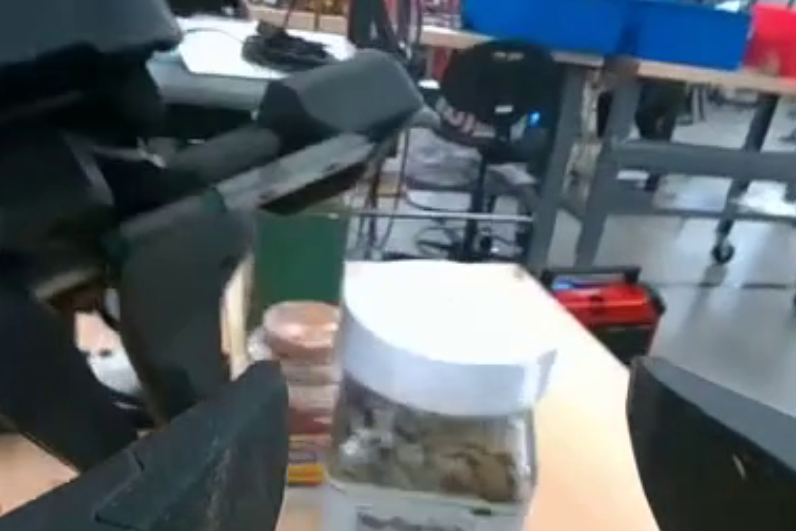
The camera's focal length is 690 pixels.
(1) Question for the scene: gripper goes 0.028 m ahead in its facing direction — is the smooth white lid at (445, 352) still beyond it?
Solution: no
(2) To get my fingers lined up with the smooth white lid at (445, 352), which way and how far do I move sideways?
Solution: 0.003 m to the left
